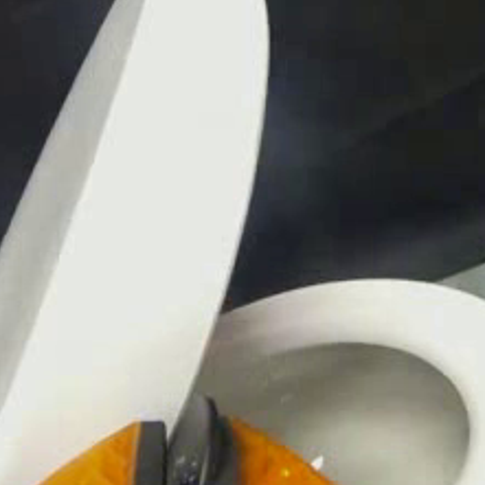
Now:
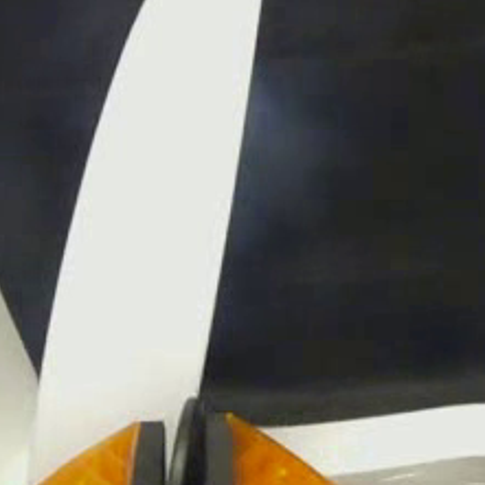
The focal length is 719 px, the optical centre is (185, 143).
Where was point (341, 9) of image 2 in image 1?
out of view
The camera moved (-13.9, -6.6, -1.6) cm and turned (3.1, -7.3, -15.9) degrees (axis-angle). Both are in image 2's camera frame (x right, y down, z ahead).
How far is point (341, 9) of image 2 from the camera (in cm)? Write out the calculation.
In image 1: out of view, so can't triangulate
Depth by eye ≈ 93.2 cm
